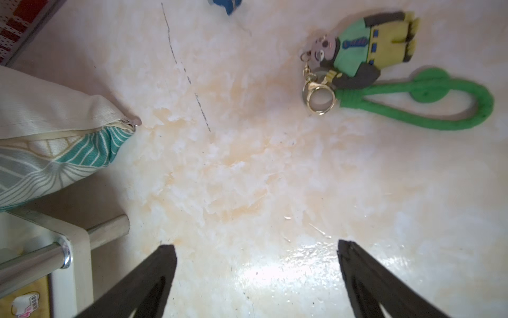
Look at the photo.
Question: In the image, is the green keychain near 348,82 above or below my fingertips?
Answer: above

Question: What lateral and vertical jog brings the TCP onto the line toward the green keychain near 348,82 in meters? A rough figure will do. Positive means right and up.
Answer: [+0.07, +0.07]

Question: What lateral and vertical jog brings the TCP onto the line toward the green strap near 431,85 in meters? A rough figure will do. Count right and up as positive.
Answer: [+0.12, +0.07]

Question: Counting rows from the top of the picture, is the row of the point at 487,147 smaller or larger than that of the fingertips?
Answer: smaller

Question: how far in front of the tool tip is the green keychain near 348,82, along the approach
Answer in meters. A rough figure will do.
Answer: 0.08

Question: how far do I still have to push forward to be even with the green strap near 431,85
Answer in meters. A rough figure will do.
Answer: 0.07

